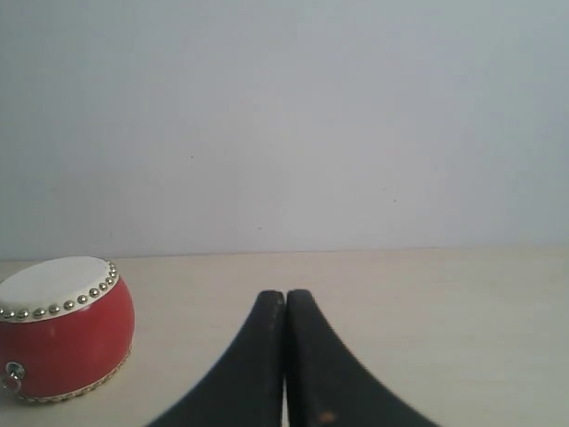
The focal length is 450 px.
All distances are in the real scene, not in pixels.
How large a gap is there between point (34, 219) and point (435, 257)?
625 mm

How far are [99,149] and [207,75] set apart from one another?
0.667 ft

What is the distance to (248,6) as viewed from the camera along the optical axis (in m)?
0.579

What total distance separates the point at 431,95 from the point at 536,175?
0.615 ft

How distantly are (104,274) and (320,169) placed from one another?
0.332 m

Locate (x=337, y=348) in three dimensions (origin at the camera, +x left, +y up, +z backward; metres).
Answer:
(-0.010, -0.026, -0.088)

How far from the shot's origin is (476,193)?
657 millimetres

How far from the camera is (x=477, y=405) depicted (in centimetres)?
40.0

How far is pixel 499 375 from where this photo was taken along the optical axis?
0.432 meters

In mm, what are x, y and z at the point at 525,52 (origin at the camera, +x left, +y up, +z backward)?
(-303, 203, -575)

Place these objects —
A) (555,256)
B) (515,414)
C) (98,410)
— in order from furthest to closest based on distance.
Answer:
1. (555,256)
2. (98,410)
3. (515,414)

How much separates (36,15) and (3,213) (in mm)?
318

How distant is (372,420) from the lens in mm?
65

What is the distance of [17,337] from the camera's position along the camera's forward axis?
40.3 centimetres

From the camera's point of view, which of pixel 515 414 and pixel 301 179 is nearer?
pixel 515 414

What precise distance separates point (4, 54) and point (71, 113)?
11.6 centimetres

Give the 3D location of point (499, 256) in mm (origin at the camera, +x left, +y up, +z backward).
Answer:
(-301, -60, -649)

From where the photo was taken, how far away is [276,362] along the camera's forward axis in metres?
0.084

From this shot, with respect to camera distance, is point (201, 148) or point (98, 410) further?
point (201, 148)

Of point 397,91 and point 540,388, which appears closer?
point 540,388

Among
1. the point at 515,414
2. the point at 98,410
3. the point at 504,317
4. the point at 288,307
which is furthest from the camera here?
the point at 504,317

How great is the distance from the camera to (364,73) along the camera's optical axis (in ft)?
1.971

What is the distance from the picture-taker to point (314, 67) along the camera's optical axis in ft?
1.976
